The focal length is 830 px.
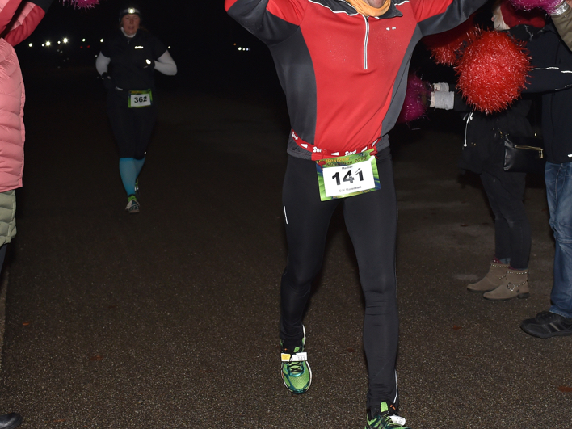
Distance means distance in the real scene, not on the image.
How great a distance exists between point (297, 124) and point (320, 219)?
1.56 ft

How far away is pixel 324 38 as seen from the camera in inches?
145

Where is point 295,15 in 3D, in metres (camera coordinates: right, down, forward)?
(0.04, -0.88, 3.64)

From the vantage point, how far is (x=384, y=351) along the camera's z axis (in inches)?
156

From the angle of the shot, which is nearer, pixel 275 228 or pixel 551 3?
pixel 551 3

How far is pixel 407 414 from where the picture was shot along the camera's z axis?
4262 millimetres

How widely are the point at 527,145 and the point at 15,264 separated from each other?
14.5ft

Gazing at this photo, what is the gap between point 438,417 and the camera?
4198mm

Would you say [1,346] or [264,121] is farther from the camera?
[264,121]

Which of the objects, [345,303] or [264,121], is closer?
[345,303]

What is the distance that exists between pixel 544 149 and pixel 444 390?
1758 millimetres

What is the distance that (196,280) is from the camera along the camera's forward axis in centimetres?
675

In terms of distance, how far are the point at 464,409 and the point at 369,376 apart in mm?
637

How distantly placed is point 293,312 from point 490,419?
1.14 m

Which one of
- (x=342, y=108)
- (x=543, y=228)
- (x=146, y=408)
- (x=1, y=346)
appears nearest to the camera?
(x=342, y=108)

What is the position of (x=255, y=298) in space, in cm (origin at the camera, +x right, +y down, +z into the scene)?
(-22, 62, 623)

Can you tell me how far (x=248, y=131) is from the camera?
694 inches

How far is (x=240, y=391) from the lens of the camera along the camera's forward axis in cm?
459

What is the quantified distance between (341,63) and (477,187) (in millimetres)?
7060

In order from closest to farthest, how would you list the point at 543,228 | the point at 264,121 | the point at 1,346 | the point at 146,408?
the point at 146,408 → the point at 1,346 → the point at 543,228 → the point at 264,121

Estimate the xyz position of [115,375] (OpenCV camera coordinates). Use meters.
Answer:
(-0.96, 0.91, 4.87)

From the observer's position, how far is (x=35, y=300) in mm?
6318

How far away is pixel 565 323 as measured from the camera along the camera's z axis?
524 centimetres
